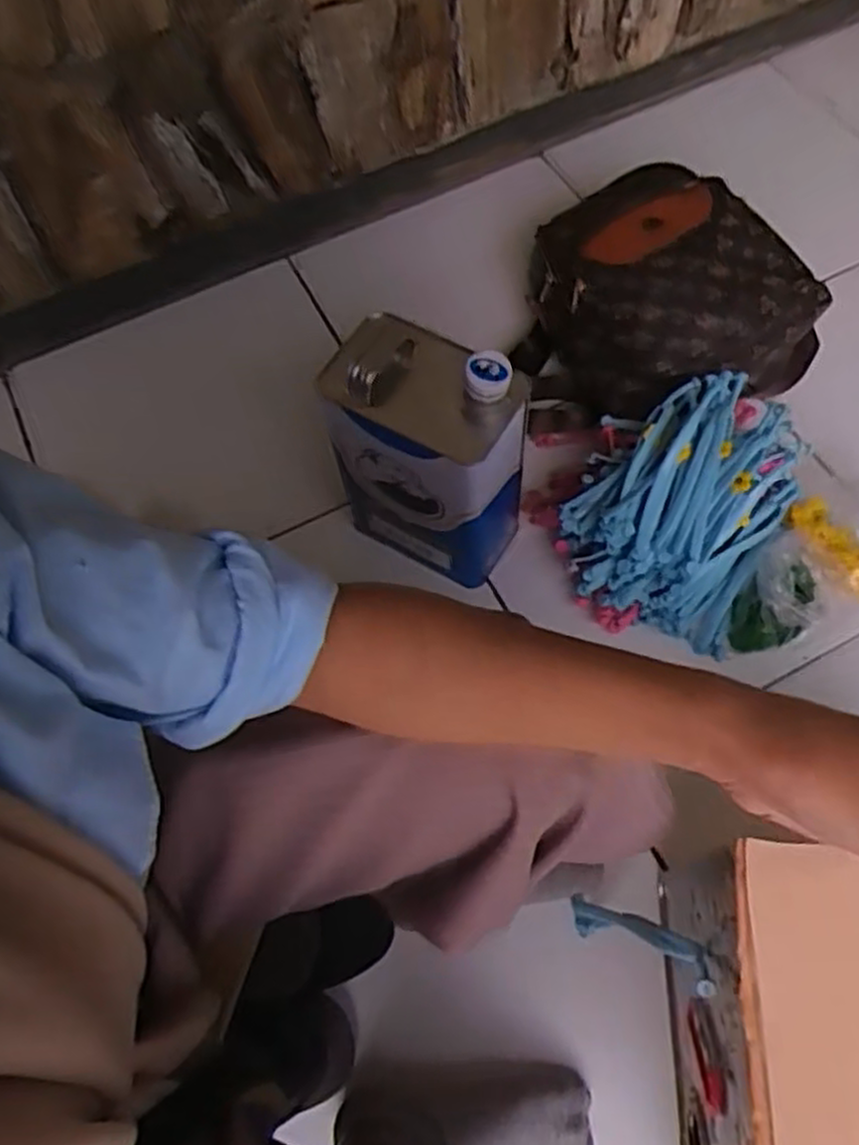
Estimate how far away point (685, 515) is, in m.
0.733
